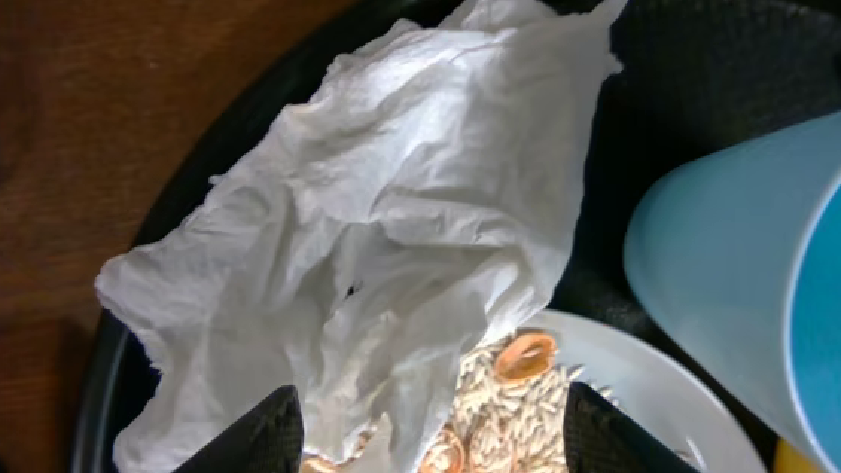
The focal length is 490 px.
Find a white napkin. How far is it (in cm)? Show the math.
Pixel: (368, 252)
Endpoints: (279, 115), (479, 340)
Span in the image = √((479 − 279)² + (340 − 115)²) = 301 px
True span ≈ 7.8 cm
Distance from the camera = focal length × true span / span in the image = 490 × 7.8 / 301 = 12.7 cm
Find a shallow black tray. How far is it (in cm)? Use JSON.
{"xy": [739, 60], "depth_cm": 15.2}
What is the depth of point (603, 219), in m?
0.157
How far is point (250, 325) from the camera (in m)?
0.120
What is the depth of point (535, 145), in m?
0.117
